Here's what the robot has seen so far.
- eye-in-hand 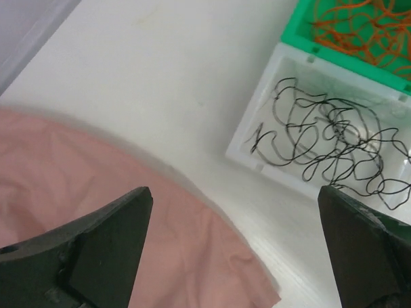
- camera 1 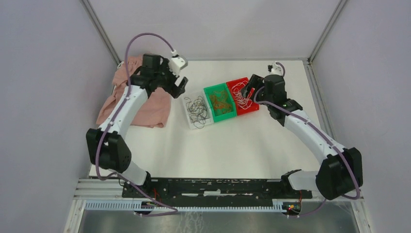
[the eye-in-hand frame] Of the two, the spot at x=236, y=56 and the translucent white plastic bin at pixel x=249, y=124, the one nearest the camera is the translucent white plastic bin at pixel x=249, y=124.
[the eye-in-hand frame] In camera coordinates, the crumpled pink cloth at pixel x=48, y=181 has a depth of 40cm.
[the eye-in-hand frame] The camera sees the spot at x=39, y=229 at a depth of 40cm.
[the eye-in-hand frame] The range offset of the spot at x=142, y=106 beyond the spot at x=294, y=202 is 5cm.
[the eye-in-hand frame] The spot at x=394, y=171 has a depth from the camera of 31cm.
